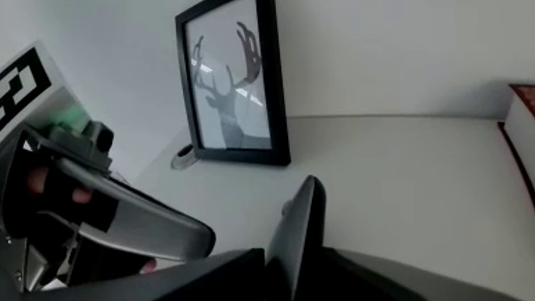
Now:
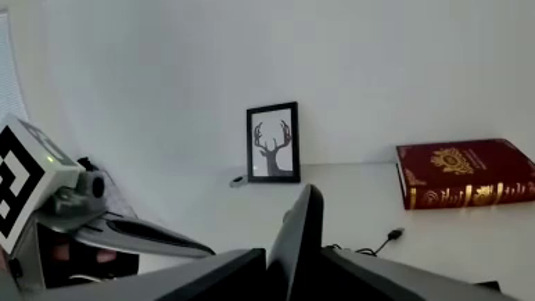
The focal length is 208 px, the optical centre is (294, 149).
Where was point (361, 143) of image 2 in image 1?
[429, 70]
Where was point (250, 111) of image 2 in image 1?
[182, 18]
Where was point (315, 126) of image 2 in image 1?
[319, 30]
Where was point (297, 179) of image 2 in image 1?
[282, 155]
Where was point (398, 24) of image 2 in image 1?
out of view
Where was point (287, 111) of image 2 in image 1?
[249, 0]
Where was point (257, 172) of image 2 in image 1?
[207, 140]
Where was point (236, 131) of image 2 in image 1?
[174, 62]
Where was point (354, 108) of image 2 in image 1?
out of view
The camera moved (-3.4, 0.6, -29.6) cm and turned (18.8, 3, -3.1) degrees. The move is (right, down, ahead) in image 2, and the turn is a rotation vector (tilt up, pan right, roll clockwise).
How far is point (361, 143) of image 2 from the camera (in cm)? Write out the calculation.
In image 1: (429, 70)
Lens distortion: too large to triangulate
Depth ≈ 50.6 cm
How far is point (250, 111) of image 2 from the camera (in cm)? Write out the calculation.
In image 1: (182, 18)
Lens distortion: too large to triangulate
Depth ≈ 56.9 cm
